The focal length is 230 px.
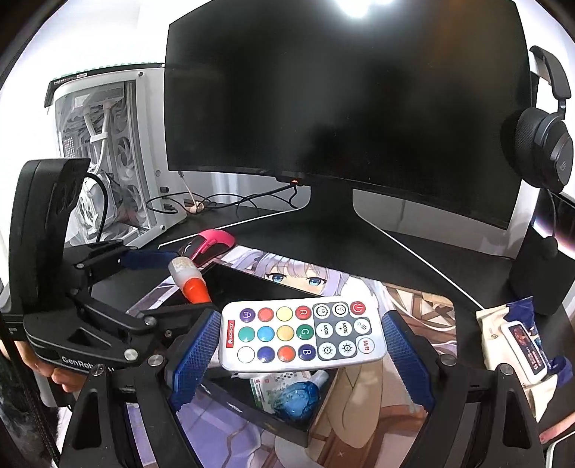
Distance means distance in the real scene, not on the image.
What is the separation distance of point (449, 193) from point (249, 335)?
0.26m

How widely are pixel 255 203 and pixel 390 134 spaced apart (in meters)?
0.42

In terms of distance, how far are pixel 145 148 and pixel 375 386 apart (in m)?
0.56

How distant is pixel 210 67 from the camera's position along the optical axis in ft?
0.95

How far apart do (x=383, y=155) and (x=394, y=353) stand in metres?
0.23

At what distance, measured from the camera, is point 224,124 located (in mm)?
328

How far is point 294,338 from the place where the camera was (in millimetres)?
103

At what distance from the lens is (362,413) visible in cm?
15.1

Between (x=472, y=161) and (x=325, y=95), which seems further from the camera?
(x=325, y=95)

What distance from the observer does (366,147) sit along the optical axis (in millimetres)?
251

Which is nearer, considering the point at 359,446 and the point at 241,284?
the point at 359,446

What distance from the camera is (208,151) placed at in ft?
1.20

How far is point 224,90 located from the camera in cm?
30.0

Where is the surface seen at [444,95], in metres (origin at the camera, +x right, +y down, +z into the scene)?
(0.171, -0.162, 0.177)

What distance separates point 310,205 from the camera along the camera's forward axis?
0.49 metres

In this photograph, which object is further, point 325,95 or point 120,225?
point 120,225

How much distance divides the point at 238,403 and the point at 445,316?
0.27 m

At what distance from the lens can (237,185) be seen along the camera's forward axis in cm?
65.8

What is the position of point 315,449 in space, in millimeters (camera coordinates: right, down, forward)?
(20, 177, 125)

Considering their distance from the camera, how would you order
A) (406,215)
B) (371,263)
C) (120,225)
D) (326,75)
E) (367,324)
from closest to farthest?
1. (367,324)
2. (326,75)
3. (371,263)
4. (406,215)
5. (120,225)

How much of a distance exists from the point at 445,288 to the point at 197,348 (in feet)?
1.12

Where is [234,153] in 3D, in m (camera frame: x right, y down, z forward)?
(-0.084, -0.129, 0.342)

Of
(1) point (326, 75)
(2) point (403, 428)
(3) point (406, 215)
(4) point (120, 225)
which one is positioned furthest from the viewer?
(4) point (120, 225)
